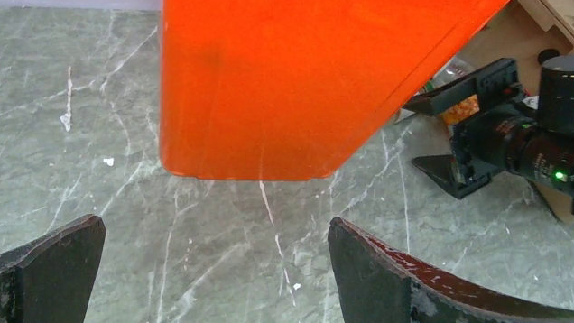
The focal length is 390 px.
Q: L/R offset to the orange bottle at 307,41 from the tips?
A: Right 6.3 centimetres.
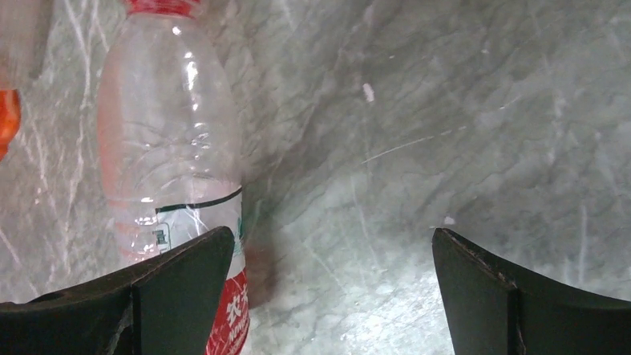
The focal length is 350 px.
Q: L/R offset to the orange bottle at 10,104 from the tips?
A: Left 23.6 centimetres.
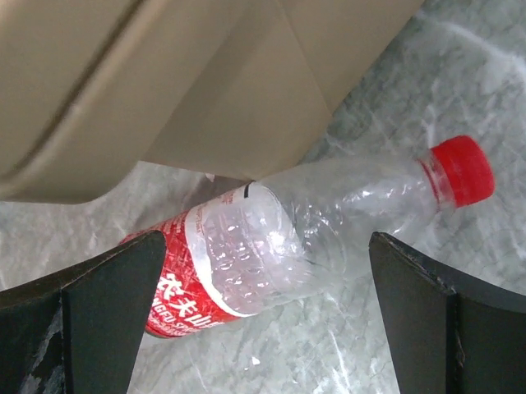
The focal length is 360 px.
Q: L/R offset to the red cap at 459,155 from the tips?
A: Right 8.6 centimetres.
